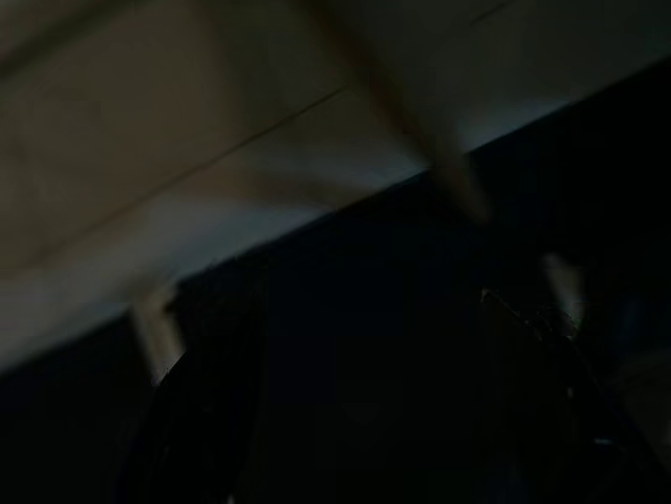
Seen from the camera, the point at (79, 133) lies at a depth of 89.2 centimetres.
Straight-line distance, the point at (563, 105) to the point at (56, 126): 97.2 centimetres.
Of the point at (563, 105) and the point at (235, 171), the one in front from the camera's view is the point at (563, 105).
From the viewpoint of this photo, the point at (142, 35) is 85.5 centimetres away.
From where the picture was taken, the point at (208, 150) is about 82.0 centimetres away.
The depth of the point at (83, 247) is 87.9 centimetres.
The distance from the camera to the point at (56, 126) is 90.8 centimetres.
